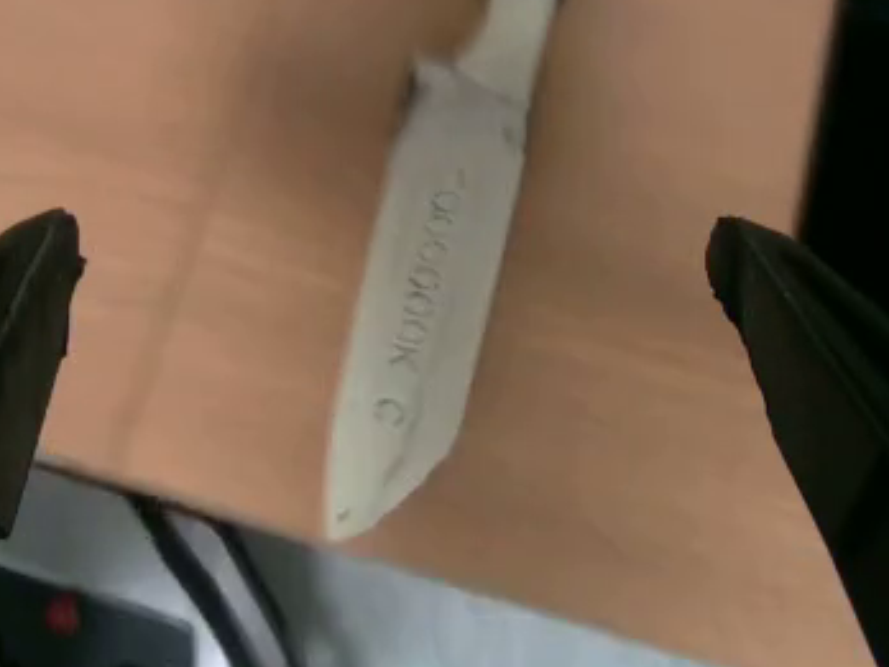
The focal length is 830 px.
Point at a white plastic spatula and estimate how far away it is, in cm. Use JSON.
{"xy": [458, 149], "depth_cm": 29.8}
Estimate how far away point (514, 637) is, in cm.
98.3
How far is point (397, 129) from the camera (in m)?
0.308
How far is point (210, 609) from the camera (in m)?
0.675
